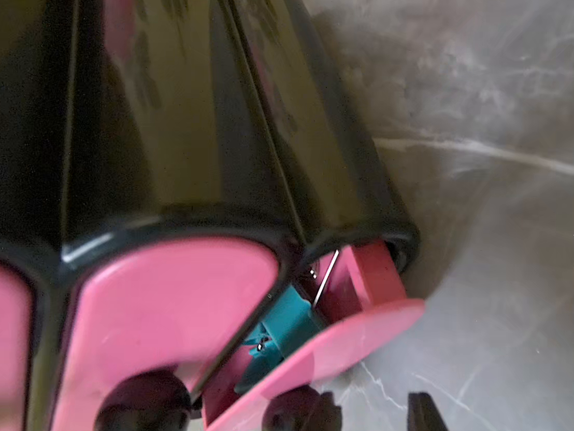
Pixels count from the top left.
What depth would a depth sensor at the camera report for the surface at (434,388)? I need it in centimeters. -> 14.0 cm
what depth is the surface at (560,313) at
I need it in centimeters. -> 9.9 cm
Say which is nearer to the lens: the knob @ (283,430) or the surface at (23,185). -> The surface at (23,185)
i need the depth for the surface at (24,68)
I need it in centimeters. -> 11.5 cm
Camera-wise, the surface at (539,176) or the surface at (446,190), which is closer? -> The surface at (539,176)
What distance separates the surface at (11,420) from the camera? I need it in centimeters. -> 14.4 cm
